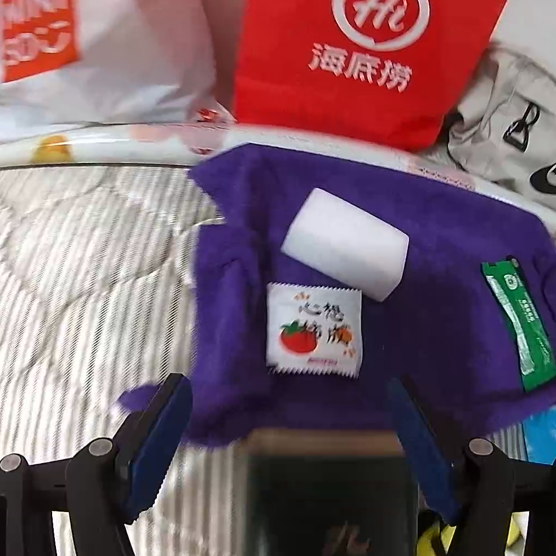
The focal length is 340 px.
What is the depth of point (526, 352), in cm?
24.1
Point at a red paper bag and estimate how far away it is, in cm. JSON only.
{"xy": [368, 26], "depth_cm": 22.0}
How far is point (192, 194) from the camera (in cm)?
26.0
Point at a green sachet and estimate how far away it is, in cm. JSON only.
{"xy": [518, 328], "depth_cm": 25.1}
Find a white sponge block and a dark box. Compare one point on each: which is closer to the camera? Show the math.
White sponge block: pixel (346, 251), depth ≈ 21.8 cm
Dark box: pixel (324, 504), depth ≈ 11.7 cm
Depths: 11.7 < 21.8
Closer: dark box
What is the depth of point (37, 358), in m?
0.172
